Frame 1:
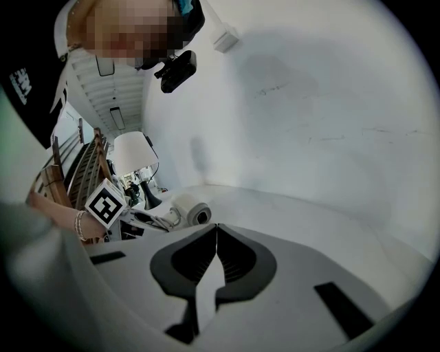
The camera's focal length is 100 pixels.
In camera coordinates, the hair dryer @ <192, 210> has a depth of 8.7 inches.
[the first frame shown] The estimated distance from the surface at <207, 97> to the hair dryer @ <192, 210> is 18.0 inches.
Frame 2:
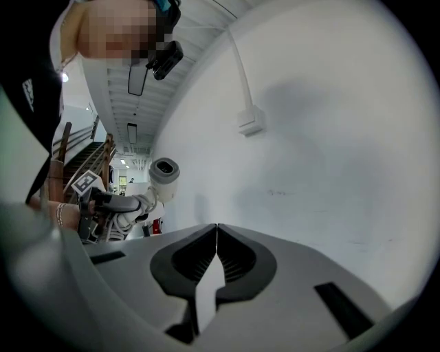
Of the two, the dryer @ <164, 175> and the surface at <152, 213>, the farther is the surface at <152, 213>.
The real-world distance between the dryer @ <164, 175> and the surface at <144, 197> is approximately 3.1 inches.
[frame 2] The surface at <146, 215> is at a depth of 8.9 inches.
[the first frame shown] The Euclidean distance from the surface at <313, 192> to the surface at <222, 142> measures 14.3 inches.
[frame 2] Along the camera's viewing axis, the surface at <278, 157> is 12.0 inches out.
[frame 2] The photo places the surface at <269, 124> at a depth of 12.9 inches.
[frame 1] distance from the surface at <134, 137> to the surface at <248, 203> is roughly 21.0 inches
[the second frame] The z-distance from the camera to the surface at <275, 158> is 12.3 inches.
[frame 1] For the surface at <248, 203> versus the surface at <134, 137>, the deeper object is the surface at <134, 137>.
